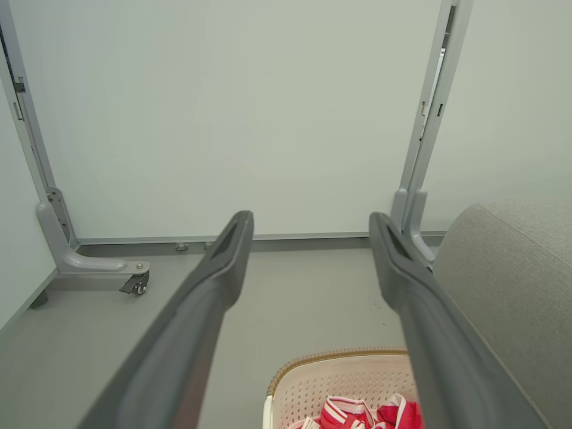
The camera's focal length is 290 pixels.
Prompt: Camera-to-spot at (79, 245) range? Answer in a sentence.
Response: The scene depth at the spot at (79, 245) is 853mm.

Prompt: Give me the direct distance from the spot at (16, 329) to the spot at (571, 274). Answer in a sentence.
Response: Taking depth into account, the spot at (16, 329) and the spot at (571, 274) are 1100mm apart.

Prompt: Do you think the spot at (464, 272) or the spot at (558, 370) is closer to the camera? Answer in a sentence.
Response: Comparing how far the spot at (464, 272) and the spot at (558, 370) are from the camera, the nearer is the spot at (558, 370).

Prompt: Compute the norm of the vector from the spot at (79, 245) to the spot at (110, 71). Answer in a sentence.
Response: distance from the spot at (79, 245) to the spot at (110, 71) is roughly 495mm

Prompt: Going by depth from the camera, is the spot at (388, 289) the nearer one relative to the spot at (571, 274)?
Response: yes

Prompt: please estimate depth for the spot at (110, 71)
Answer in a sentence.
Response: The camera is separated from the spot at (110, 71) by 653mm.

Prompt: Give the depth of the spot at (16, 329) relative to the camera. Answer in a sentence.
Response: From the lens, the spot at (16, 329) is about 674mm away.

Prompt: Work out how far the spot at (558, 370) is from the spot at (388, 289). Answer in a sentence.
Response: Measured point to point, the spot at (558, 370) and the spot at (388, 289) are 533mm apart.

